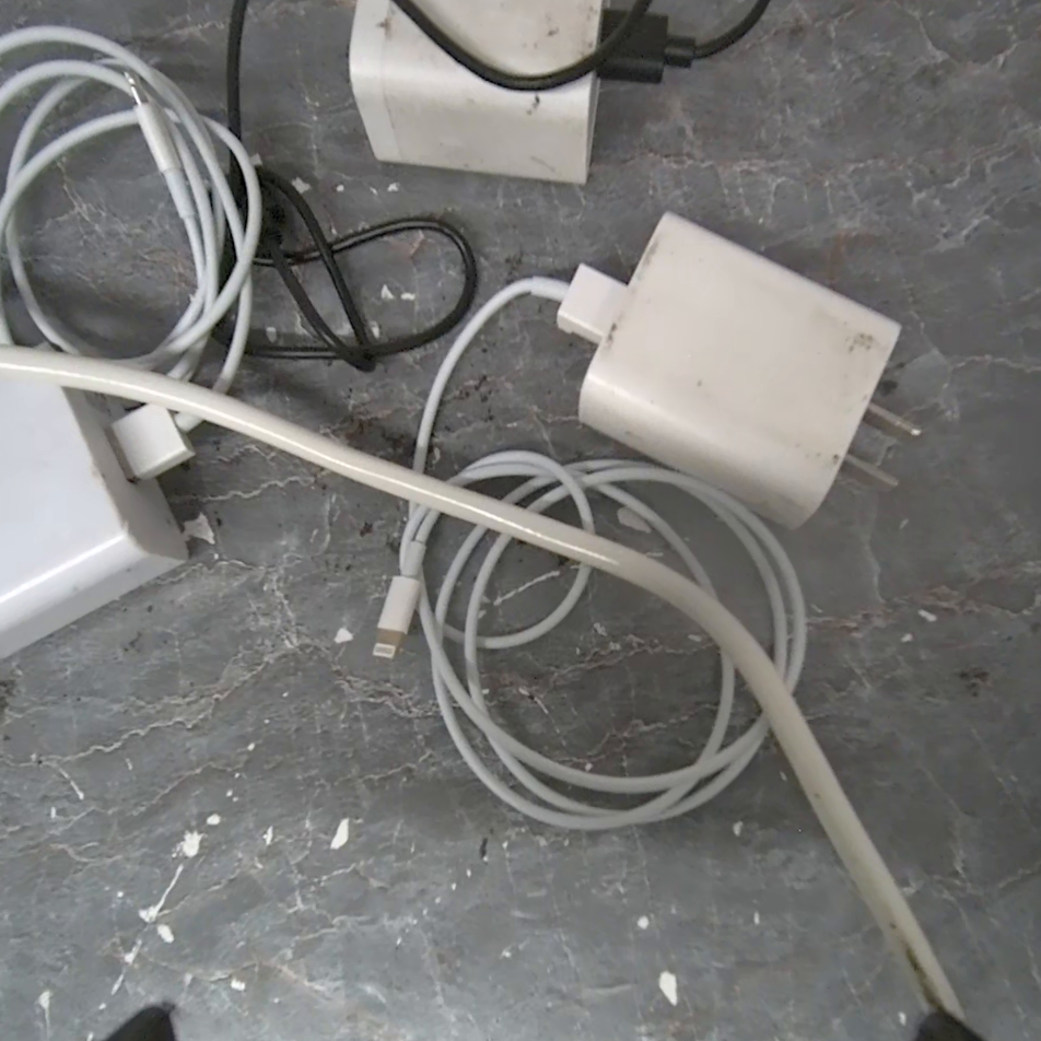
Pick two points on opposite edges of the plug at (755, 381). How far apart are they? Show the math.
Real size ≈ 7.2 cm
Edges: (570, 289), (857, 432)
Size in pixels = √((857 - 570)² + (432 - 289)²) = 321 px
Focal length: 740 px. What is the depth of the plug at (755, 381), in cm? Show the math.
Depth = focal length · real size / size in pixels = 740 · 7.2 / 321 = 16.6 cm
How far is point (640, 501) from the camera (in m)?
0.182
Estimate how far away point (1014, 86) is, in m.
0.194
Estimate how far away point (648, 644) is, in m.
0.181
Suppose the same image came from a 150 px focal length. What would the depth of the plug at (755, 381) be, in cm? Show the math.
Depth = focal length · real size / size in pixels = 150 · 7.2 / 321 = 3.4 cm
